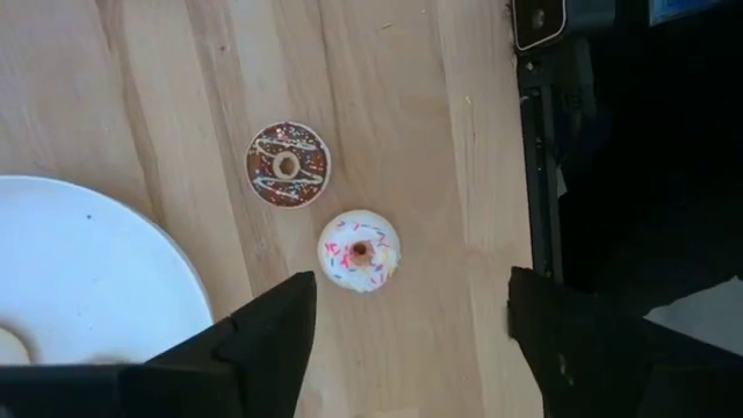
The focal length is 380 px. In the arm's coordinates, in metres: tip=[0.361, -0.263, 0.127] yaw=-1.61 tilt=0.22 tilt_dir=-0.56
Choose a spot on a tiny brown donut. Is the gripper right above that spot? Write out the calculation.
Tiny brown donut: pixel (287, 165)
Going straight down, the gripper lands at: (371, 214)
Error right in the image: about -0.047 m
Error up in the image: about 0.029 m
Image right, in the arm's axes = (cos(yaw), sin(yaw)) = (cos(-1.61), sin(-1.61)) = (-0.039, -0.999)
Image up, in the arm's axes = (-sin(yaw), cos(yaw)) = (0.999, -0.039)
Move = error right * image right + error up * image up = -0.047 * (-0.039, -0.999) + 0.029 * (0.999, -0.039) = (0.031, 0.046) m
Goal = tip + move = (0.361, -0.263) + (0.031, 0.046) = (0.392, -0.217) m
Distance to move = sqrt(0.031^2 + 0.046^2) = 0.055 m
Lined up (within 0.02 m)? 0.055 >= 0.02, so no
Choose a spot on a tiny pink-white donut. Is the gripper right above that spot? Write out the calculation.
Tiny pink-white donut: pixel (361, 249)
Going straight down, the gripper lands at: (371, 214)
Error right in the image: about -0.006 m
Error up in the image: about -0.021 m
Image right, in the arm's axes = (cos(yaw), sin(yaw)) = (cos(-1.61), sin(-1.61)) = (-0.039, -0.999)
Image up, in the arm's axes = (-sin(yaw), cos(yaw)) = (0.999, -0.039)
Move = error right * image right + error up * image up = -0.006 * (-0.039, -0.999) + (-0.021) * (0.999, -0.039) = (-0.021, 0.007) m
Goal = tip + move = (0.361, -0.263) + (-0.021, 0.007) = (0.340, -0.256) m
Distance to move = sqrt((-0.021)^2 + 0.007^2) = 0.022 m
Lined up (within 0.02 m)? 0.022 >= 0.02, so no
